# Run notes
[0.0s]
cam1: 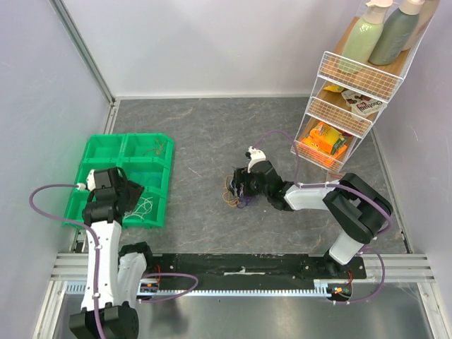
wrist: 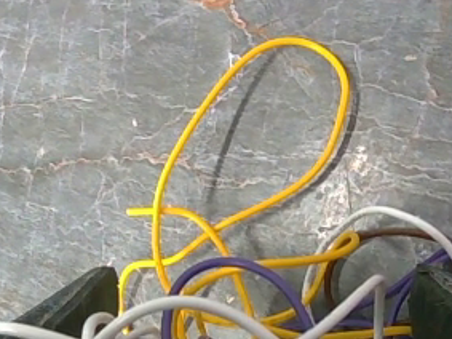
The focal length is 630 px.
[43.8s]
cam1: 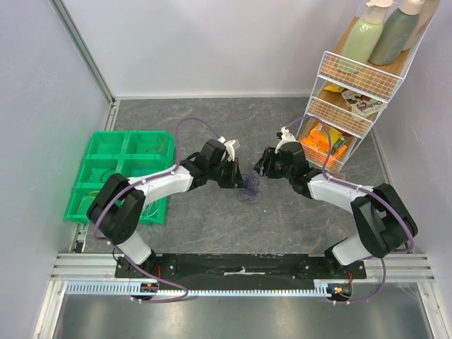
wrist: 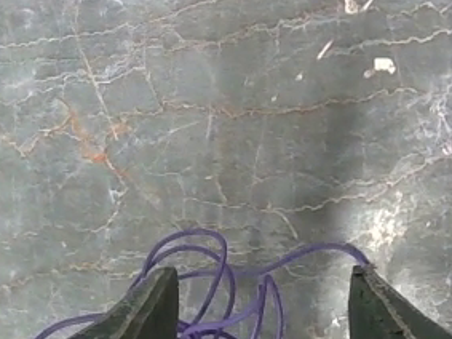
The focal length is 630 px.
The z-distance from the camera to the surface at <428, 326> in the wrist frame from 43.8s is 10.3 cm.
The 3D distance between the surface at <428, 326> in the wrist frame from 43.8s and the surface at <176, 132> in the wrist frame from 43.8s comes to 17.0 cm.
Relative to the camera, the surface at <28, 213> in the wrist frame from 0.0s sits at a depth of 21.9 cm.
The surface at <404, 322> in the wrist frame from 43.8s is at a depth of 10.4 cm.
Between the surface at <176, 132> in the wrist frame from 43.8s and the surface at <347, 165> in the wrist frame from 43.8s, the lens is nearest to the surface at <347, 165> in the wrist frame from 43.8s.
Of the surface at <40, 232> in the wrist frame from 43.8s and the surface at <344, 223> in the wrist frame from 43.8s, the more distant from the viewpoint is the surface at <40, 232> in the wrist frame from 43.8s.
